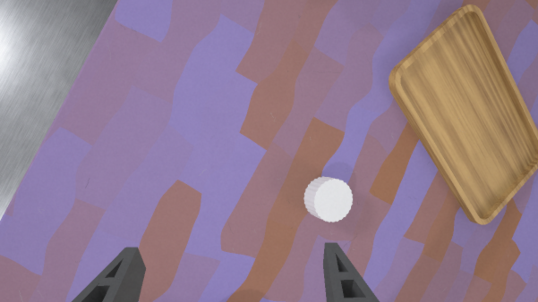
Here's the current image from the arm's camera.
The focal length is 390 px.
<question>Which is closest to the gripper fingers — pixel (226, 253) or pixel (323, 24)? Return JSON.</question>
<answer>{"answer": "pixel (226, 253)"}</answer>
<question>What distance along the pointing axis separates the jaws from the cap in inches? Return JSON.</question>
<answer>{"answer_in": 9.0}</answer>
<question>Exercise: find the lateral displacement from the fingertips to the cap. I need it in inches. Return JSON. Positive means right.</question>
<answer>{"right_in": 2.8}</answer>
